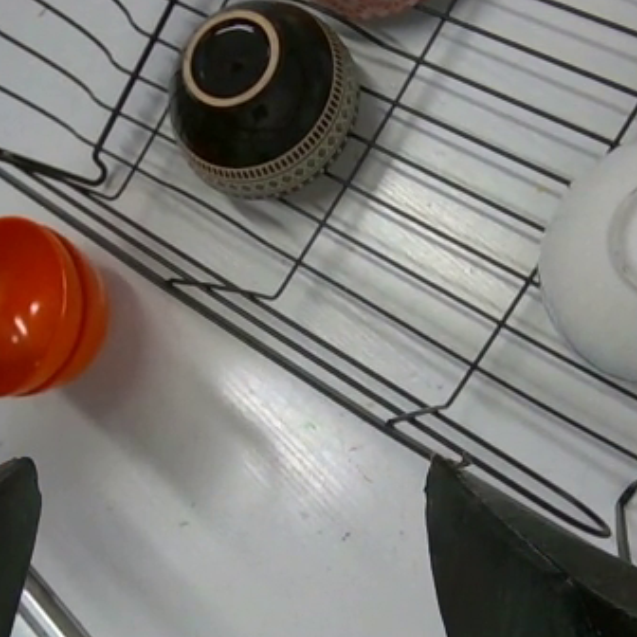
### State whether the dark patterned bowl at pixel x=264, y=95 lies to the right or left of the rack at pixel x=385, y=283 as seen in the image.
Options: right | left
left

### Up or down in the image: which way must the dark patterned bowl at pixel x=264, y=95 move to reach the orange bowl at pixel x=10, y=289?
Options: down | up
down

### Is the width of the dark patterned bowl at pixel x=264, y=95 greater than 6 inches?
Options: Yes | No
No

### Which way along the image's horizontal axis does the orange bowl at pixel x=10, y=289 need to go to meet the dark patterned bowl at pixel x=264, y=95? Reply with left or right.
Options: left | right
right

